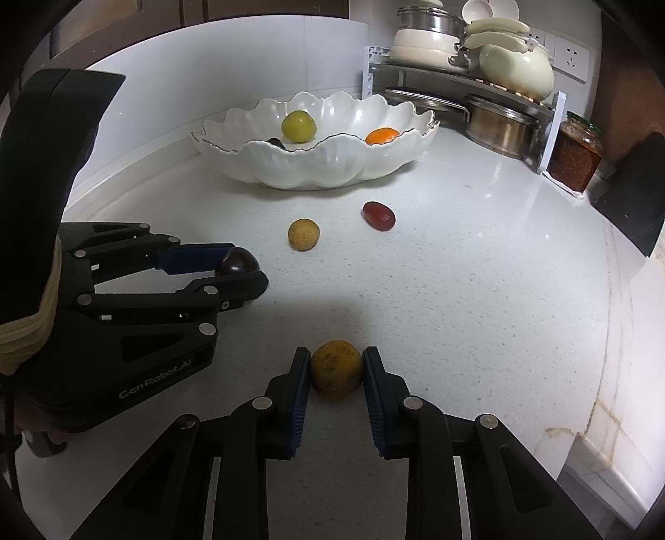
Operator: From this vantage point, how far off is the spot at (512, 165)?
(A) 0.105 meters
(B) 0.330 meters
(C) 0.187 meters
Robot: B
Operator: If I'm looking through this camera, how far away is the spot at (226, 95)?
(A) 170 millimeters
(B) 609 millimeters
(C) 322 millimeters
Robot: C
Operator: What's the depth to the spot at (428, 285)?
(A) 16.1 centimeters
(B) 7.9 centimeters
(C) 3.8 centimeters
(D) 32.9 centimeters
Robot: A
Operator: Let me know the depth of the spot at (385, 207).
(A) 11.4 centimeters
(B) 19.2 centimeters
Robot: B
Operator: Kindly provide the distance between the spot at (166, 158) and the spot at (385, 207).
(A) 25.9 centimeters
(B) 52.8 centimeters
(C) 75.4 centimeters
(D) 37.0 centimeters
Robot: D
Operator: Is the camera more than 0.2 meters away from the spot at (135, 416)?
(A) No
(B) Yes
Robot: A
